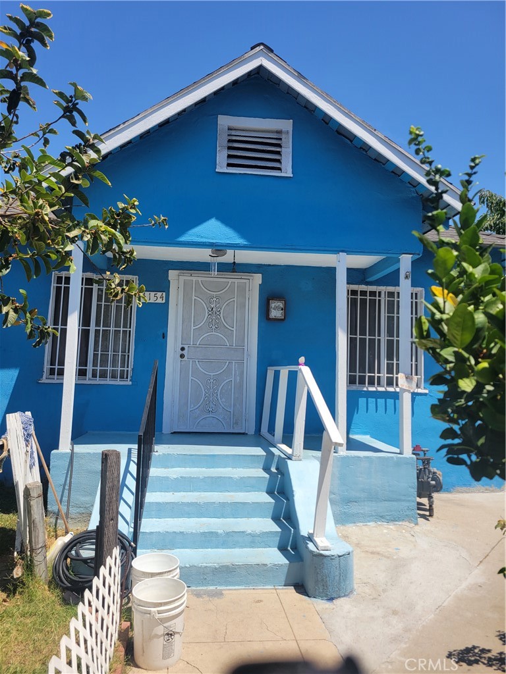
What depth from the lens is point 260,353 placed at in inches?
287

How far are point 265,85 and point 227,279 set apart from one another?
104 inches

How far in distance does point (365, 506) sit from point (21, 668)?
3829 mm

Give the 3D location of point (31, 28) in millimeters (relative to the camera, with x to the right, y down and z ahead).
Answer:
(-984, -1370, 2188)

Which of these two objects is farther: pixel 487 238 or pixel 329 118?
pixel 487 238

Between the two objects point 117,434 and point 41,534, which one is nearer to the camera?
point 41,534

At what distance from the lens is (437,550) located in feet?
16.9

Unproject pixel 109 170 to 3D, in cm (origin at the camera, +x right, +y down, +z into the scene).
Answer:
(-171, -199, 586)

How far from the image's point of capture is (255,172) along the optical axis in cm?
603

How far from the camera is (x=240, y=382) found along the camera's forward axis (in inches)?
286

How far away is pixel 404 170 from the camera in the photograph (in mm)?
5934

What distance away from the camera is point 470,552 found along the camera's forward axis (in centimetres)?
518

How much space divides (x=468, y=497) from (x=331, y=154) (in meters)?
5.26

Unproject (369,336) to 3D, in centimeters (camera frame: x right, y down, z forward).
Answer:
(180, -2, 757)

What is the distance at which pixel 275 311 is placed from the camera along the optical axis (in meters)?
7.30

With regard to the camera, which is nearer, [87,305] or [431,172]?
[431,172]

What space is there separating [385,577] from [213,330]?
13.2 ft

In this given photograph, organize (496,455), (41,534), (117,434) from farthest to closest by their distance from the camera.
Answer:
(117,434) > (41,534) > (496,455)

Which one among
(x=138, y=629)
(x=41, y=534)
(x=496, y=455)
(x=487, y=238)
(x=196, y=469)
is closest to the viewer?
(x=496, y=455)

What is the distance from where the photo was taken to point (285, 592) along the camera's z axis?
4270 mm

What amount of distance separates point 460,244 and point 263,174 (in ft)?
15.9

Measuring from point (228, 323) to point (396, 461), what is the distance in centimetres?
306

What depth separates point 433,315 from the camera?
1530 mm
